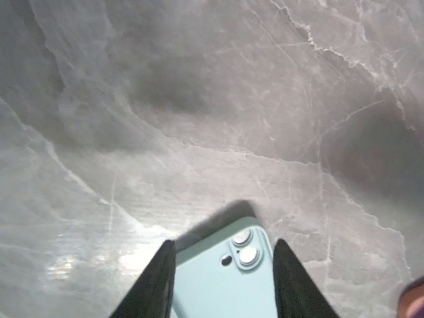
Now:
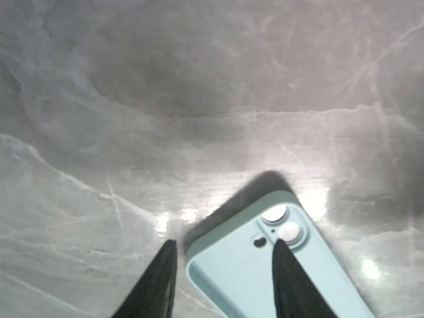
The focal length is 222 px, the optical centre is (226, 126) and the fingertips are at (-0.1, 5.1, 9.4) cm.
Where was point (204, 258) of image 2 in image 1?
[179, 273]
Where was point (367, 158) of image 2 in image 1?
[308, 200]
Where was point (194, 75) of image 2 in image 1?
[209, 116]
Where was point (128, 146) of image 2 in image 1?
[142, 159]
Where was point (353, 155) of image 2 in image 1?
[300, 197]
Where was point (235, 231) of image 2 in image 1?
[212, 248]
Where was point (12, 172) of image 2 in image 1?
[17, 163]
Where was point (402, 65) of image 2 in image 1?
[335, 141]
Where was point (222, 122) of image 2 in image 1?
[221, 155]
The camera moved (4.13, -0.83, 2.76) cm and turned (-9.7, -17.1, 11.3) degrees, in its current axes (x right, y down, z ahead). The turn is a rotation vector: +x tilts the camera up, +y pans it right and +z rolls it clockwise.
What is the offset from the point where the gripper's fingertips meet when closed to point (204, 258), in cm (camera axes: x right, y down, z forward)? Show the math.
In image 1: (179, 273)
Lens distortion: small
With the camera's turn undone = (179, 273) rotated by (9.7, 17.1, -11.3) degrees = (270, 223)
Shift in x = 270 − 204 = 66 px
Pixels from centre = 270 − 226 = 44 px
Depth = (focal length × move right − pixels from centre × move ahead) / shift = (222 × 4.13 − 44 × 2.76) / 66 = (916.86 − 121.44) / 66 = 795.42 / 66 = 12.1 cm
Right of the camera ≈ -1.2 cm
Down from the camera ≈ 6.8 cm
From the fingertips = (right, down, depth) − fingertips = (-1.2, 6.8, 12.1) − (-0.1, 5.1, 9.4) = (-1.1, 1.7, 2.7) cm
Would the fingertips close on that exact spot? no
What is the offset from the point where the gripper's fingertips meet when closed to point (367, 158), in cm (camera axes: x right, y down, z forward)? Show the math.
In image 1: (308, 200)
Lens distortion: small
With the camera's turn undone = (308, 200) rotated by (9.7, 17.1, -11.3) degrees = (402, 143)
Shift in x = 402 − 367 = 35 px
Pixels from centre = 402 − 226 = 176 px
Depth = (focal length × move right − pixels from centre × move ahead) / shift = (222 × 4.13 − 176 × 2.76) / 35 = (916.86 − 485.76) / 35 = 431.1 / 35 = 12.3 cm
Right of the camera = (x − centre x) × depth / focal length = (367 − 226) × 12.3 / 222 = 7.8 cm
Down from the camera = (y − centre y) × depth / focal length = (158 − 126) × 12.3 / 222 = 1.8 cm
From the fingertips = (right, down, depth) − fingertips = (7.8, 1.8, 12.3) − (-0.1, 5.1, 9.4) = (7.9, -3.3, 2.9) cm
Would the fingertips close on that exact spot? no
